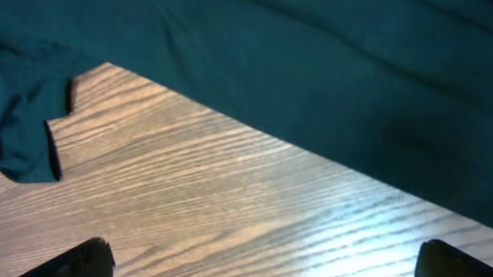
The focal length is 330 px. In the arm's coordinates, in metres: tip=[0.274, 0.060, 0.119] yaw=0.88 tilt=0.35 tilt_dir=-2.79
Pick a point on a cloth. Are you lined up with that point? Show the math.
Cloth: pixel (400, 61)
Where the gripper would land: (325, 144)
Error right in the image ≈ 0.041 m
Error up in the image ≈ 0.054 m
Image right, in the arm's axes = (cos(yaw), sin(yaw)) = (cos(0.88), sin(0.88)) = (0.637, 0.771)
Image up, in the arm's axes = (-sin(yaw), cos(yaw)) = (-0.771, 0.637)
Move = error right × image right + error up × image up = 0.041 × (0.637, 0.771) + 0.054 × (-0.771, 0.637) = (-0.016, 0.066) m
New position = tip + move = (0.274, 0.060) + (-0.016, 0.066) = (0.258, 0.126) m
Length of the move = √((-0.016)² + 0.066²) = 0.068 m
Lined up (within 0.02 m)? 0.068 ≥ 0.02, so no
